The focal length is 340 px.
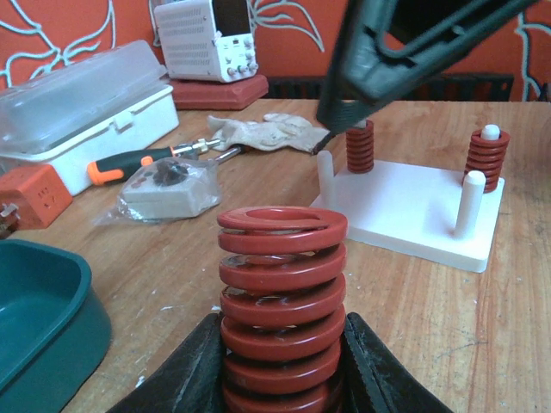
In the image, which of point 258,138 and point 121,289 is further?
point 258,138

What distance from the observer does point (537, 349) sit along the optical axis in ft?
0.672

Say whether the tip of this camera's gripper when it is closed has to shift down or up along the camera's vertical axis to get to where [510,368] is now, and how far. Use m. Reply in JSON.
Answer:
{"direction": "down", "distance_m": 0.061}

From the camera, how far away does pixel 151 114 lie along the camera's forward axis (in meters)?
0.557

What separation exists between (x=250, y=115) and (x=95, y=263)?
37.7 cm

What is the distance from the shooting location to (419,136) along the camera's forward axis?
17.63 inches

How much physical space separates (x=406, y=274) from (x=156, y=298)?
0.696ft

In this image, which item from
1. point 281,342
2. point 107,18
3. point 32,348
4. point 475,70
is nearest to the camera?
point 281,342

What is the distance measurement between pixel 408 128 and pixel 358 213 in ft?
0.736

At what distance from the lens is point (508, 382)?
0.193 metres

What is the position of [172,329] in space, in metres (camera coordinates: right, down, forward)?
(-0.086, 0.093, 0.263)

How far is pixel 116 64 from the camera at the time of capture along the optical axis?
50.0cm

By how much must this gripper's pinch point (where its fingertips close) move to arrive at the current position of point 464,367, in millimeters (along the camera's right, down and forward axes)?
(112, 63, 108)

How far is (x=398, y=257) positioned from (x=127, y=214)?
0.286 metres

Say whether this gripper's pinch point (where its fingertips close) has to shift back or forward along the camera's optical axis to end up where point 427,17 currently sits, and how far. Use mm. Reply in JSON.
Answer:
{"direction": "forward", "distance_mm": 57}

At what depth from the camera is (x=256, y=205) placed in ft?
1.265

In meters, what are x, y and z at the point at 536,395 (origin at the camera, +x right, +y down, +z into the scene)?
(0.143, 0.103, 0.186)

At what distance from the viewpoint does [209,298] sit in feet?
0.924

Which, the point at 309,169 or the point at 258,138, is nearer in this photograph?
the point at 309,169

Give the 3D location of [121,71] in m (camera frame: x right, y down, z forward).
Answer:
(-0.243, -0.211, 0.506)

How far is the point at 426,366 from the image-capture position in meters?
0.208

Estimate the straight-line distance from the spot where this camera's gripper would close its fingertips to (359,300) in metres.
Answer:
0.174

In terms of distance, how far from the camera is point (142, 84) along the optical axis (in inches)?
21.09

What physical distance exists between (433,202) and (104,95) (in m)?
0.462

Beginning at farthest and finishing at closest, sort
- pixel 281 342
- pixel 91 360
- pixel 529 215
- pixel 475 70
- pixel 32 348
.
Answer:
1. pixel 475 70
2. pixel 529 215
3. pixel 91 360
4. pixel 32 348
5. pixel 281 342

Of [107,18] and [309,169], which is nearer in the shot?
[309,169]

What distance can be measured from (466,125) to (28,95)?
1.841ft
